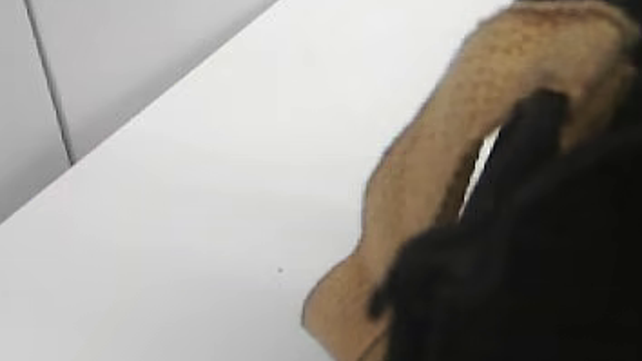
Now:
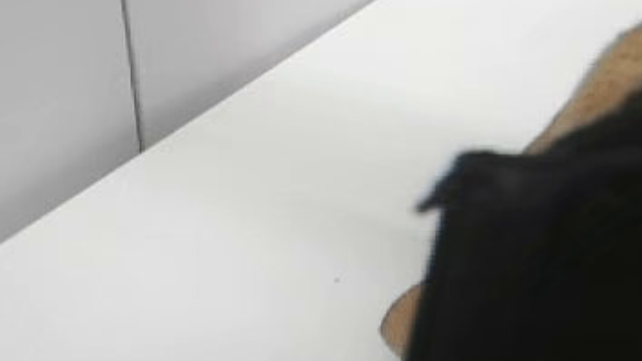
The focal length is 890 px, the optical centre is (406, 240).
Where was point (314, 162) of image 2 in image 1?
[247, 155]
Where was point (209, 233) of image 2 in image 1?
[145, 239]
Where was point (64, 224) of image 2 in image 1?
out of view
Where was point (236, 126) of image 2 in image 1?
[165, 128]
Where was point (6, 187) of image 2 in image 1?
out of view
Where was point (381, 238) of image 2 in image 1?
[321, 223]
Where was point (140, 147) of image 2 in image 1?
[69, 162]
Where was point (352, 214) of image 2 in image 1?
[290, 203]
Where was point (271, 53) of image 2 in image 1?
[194, 51]
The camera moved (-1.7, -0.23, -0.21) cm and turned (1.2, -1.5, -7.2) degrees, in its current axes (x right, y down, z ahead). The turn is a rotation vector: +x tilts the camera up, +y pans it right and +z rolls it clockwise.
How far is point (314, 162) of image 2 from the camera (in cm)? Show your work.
In image 1: (247, 155)
Lens distortion: small
Corrected for the turn = (247, 155) rotated by (-1.2, 1.5, 7.2) degrees = (282, 156)
Disparity in x = 282 - 314 = -32 px
Pixels from centre = 282 - 406 = -124 px
Depth = (focal length * move right - pixels from centre * move ahead) / disparity = (890 * (-1.7) - (-124) * (-0.21)) / (-32) = (-1513 - 26.04) / (-32) = -1539.04 / (-32) = 48.1 cm
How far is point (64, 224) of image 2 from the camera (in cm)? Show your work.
In image 1: out of view, so can't triangulate
Estimated depth: about 42.4 cm
